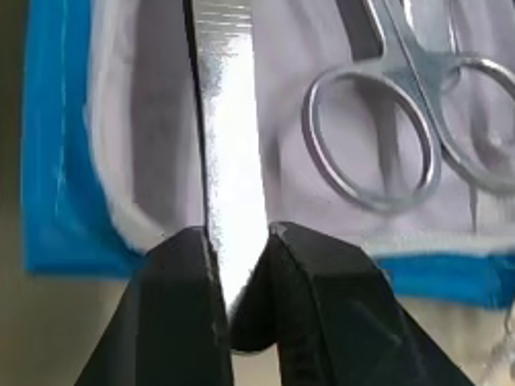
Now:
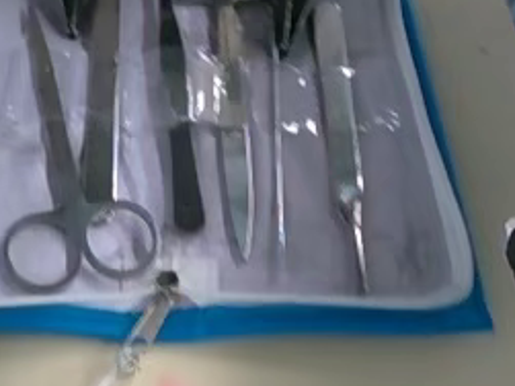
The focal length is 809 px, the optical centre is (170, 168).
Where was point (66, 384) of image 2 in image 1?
hidden
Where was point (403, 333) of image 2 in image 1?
out of view
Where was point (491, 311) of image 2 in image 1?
out of view
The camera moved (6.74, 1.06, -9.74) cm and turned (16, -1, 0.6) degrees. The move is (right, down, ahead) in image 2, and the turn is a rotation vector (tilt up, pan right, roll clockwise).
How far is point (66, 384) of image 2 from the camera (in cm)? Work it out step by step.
Same point in image 1: hidden, so can't triangulate
Estimated depth ≈ 21.9 cm
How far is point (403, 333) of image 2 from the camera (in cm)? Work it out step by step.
Same point in image 1: out of view, so can't triangulate
Estimated depth ≈ 22.4 cm
